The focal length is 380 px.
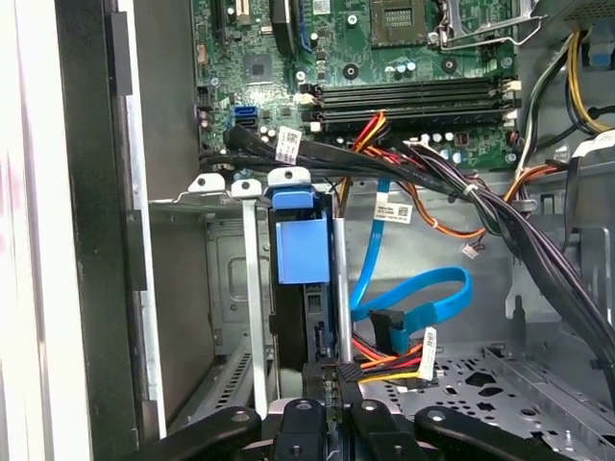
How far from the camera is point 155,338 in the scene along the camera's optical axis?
0.493 ft

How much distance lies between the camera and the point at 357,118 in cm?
28.3

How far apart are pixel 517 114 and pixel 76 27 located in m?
0.293

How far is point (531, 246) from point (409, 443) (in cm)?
15.3

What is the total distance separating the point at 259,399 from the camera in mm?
163

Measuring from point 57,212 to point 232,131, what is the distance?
0.431 ft

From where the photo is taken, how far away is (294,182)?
154mm

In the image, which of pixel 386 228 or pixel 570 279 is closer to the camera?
pixel 570 279

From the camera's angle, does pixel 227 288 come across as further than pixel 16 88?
Yes

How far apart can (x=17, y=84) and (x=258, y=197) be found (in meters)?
0.098

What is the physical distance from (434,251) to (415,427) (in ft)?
0.729

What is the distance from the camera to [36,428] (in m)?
0.145

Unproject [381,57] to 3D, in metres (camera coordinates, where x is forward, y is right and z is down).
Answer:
(0.291, 0.059, -0.136)

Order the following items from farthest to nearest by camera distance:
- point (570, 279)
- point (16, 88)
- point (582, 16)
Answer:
point (582, 16)
point (570, 279)
point (16, 88)

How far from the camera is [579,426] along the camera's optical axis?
19.0 centimetres

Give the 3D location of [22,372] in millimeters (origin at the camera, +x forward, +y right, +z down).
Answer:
(145, -108, 53)

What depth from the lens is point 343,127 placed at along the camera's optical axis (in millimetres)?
282

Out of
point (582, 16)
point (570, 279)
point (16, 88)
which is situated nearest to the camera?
point (16, 88)

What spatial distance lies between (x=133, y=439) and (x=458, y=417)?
4.71 inches

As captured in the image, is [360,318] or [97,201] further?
[360,318]

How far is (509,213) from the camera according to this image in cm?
22.2

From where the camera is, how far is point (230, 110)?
0.966 ft

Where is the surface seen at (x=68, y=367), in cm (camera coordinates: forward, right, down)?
(14.6, -9.1, 5.1)
